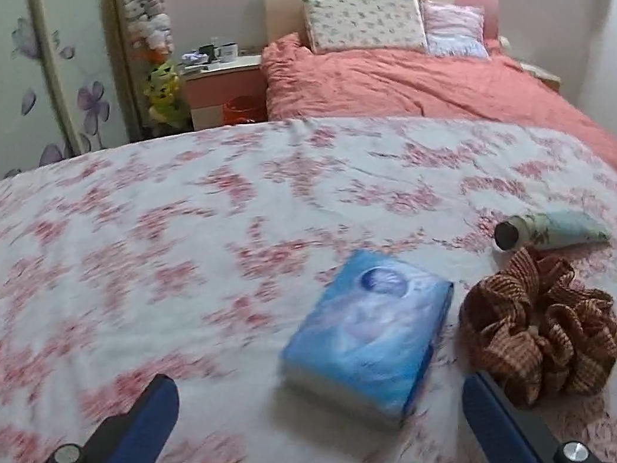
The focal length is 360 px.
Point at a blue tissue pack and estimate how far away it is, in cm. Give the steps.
Location: (366, 339)
Edge pixels: (312, 310), (431, 359)
Size in the image = √((431 − 312)² + (359 − 310)²) = 129 px
Physical size ≈ 5.0 cm
Depth = focal length × physical size ÷ size in the image = 360 × 5.0 ÷ 129 = 14.0 cm
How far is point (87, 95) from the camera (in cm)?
125.7
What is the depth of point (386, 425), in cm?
13.1
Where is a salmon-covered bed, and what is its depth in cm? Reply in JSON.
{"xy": [443, 79], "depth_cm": 133.5}
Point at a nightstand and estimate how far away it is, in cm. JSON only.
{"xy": [224, 85], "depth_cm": 161.8}
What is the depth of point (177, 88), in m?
1.672
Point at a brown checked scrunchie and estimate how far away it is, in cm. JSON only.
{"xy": [544, 336], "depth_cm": 13.1}
